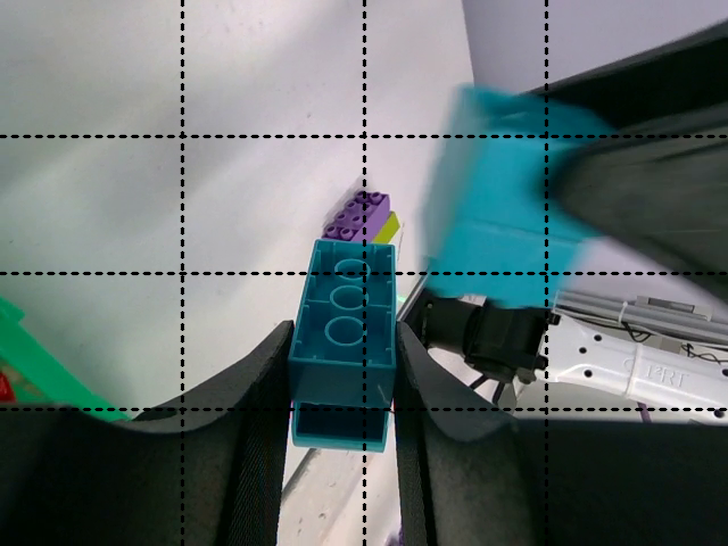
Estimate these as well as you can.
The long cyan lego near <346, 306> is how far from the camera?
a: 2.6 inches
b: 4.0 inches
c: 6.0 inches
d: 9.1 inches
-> c: 6.0 inches
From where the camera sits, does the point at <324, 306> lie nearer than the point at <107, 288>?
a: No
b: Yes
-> b: Yes
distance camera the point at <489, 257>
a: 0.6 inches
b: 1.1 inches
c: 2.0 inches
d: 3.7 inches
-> d: 3.7 inches
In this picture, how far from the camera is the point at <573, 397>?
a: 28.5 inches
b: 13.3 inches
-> a: 28.5 inches
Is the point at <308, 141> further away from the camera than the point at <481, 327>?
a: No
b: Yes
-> a: No
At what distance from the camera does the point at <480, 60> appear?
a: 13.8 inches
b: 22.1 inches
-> b: 22.1 inches
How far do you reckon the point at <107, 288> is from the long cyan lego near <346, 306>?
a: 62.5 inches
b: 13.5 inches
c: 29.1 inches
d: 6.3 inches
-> d: 6.3 inches
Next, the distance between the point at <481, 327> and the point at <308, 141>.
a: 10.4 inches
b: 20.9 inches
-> a: 10.4 inches
